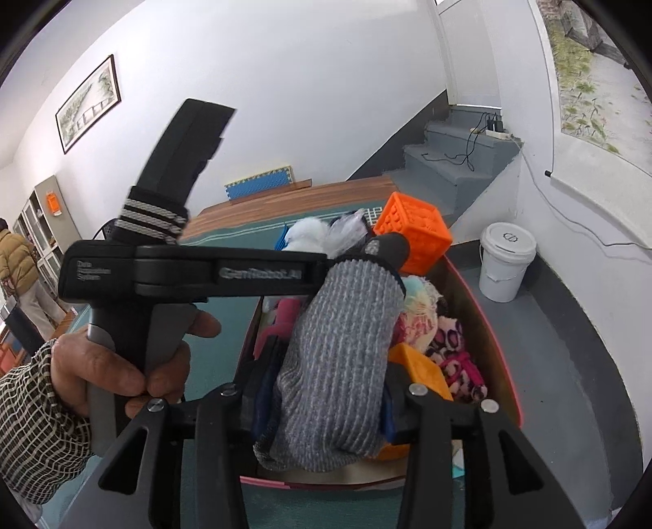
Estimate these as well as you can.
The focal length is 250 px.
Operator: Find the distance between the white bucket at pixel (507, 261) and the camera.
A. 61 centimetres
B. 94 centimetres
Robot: B
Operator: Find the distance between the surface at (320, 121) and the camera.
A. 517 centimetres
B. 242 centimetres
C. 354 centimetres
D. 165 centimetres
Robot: D
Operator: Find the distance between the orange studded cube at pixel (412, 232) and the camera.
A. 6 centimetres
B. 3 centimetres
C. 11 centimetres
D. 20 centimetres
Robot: D
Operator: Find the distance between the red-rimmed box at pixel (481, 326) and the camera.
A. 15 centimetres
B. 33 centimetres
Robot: A
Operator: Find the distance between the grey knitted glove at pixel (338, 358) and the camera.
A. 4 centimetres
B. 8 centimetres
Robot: B
